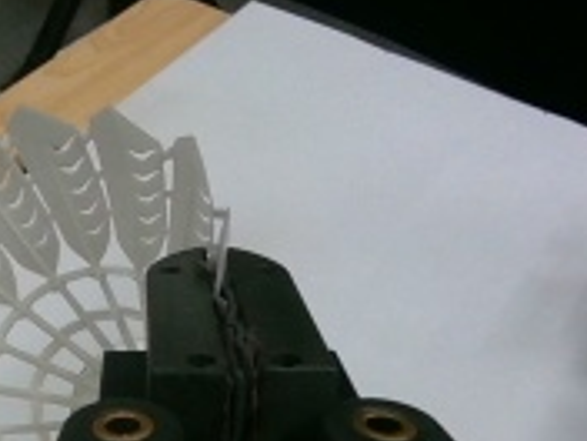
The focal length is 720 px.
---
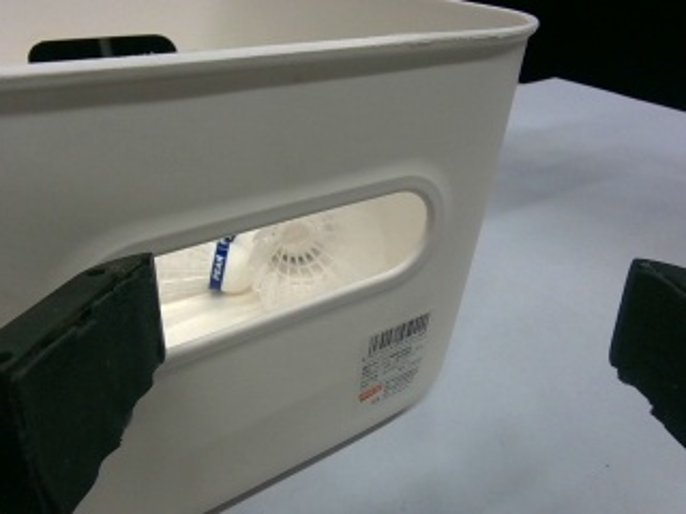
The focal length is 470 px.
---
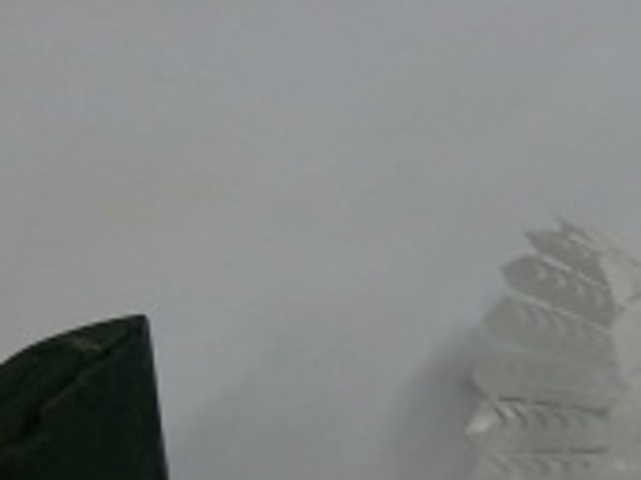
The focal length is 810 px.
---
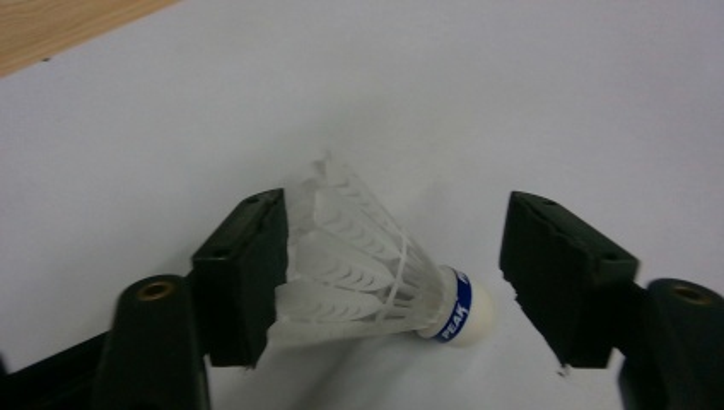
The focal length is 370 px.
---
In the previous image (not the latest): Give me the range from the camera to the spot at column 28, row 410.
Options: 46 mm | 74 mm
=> 74 mm
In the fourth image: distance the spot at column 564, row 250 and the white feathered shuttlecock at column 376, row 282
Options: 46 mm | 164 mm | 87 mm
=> 46 mm
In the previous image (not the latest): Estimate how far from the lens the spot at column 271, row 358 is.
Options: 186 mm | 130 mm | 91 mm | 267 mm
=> 186 mm
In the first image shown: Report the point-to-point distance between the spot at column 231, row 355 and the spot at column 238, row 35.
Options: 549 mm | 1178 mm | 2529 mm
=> 549 mm
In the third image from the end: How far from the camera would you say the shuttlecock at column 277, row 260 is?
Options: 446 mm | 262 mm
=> 262 mm
